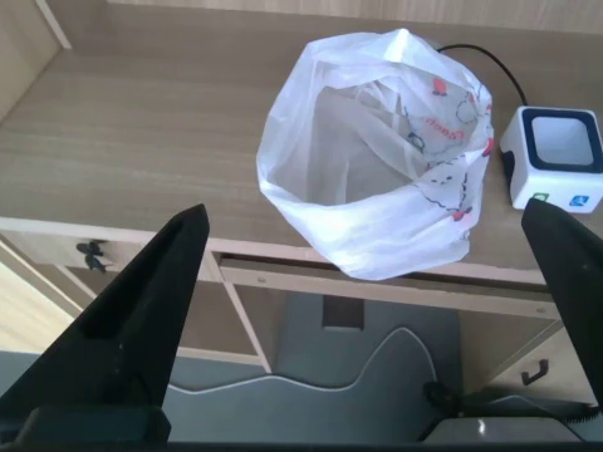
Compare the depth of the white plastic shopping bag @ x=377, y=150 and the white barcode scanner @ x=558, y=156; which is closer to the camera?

white barcode scanner

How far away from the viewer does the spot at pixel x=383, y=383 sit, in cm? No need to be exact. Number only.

104

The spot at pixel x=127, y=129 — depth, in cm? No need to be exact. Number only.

58

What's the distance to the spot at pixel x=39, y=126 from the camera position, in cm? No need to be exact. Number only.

59

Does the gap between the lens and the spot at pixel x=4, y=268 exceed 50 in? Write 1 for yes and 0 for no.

0

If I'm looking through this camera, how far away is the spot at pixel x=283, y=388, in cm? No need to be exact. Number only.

105

